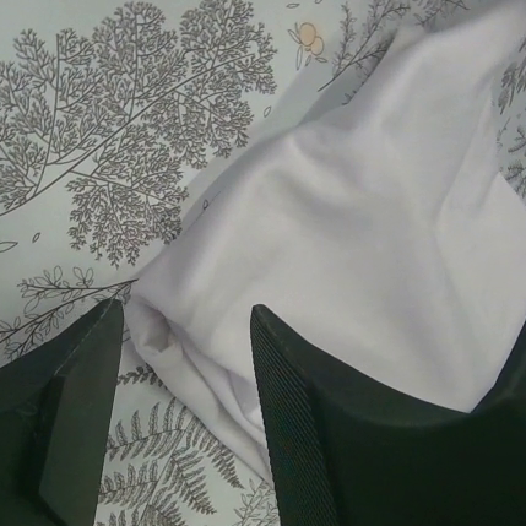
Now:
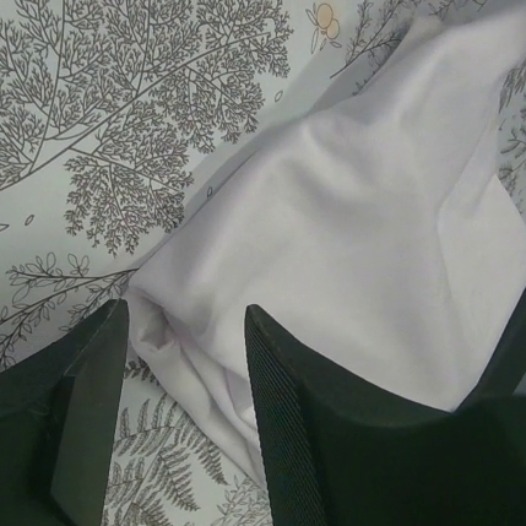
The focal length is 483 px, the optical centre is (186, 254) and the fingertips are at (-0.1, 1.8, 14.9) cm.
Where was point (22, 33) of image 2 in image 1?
[22, 73]
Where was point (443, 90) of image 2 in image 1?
[425, 94]
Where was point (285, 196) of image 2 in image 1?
[276, 205]
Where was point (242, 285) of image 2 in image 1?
[238, 289]
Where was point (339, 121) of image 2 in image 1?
[322, 131]
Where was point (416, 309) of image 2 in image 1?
[416, 308]
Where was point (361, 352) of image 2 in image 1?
[366, 353]
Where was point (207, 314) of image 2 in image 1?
[204, 317]
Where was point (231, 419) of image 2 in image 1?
[240, 422]
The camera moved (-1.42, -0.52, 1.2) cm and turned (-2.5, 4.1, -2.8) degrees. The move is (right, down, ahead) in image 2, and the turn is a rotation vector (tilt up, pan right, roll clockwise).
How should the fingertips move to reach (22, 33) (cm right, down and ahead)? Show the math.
Same point in image 1: (22, 73)
Lens distortion: small
Without the rotation = (22, 73) rotated by (2.5, -4.1, 2.8) degrees = (-11, 34)
Shift in x = -11 - 22 = -33 px
Pixels from centre = -11 - 186 = -197 px
Depth = (focal length * move right - pixels from centre * move ahead) / shift = (483 * (-1.42) - (-197) * 1.2) / (-33) = (-685.86 - (-236.4)) / (-33) = -449.46 / (-33) = 13.6 cm
Right of the camera = (x - centre x) * depth / focal length = (22 - 186) * 13.6 / 483 = -4.6 cm
Down from the camera = (y - centre y) * depth / focal length = (33 - 254) * 13.6 / 483 = -6.2 cm
Offset = (right, down, depth) - fingertips = (-4.6, -6.2, 13.6) - (-0.1, 1.8, 14.9) = (-4.5, -8.0, -1.3) cm
Between the fingers? no
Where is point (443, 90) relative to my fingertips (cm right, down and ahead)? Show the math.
Same point in image 1: (425, 94)
Lens distortion: small
Without the rotation = (425, 94) rotated by (2.5, -4.1, 2.8) degrees = (394, 87)
Shift in x = 394 - 443 = -49 px
Pixels from centre = 394 - 186 = 208 px
Depth = (focal length * move right - pixels from centre * move ahead) / shift = (483 * (-1.42) - 208 * 1.2) / (-49) = (-685.86 - 249.6) / (-49) = -935.46 / (-49) = 19.1 cm
Right of the camera ~ 10.3 cm
Down from the camera ~ -6.6 cm
Offset = (right, down, depth) - fingertips = (10.3, -6.6, 19.1) - (-0.1, 1.8, 14.9) = (10.4, -8.4, 4.2) cm
Between the fingers? no
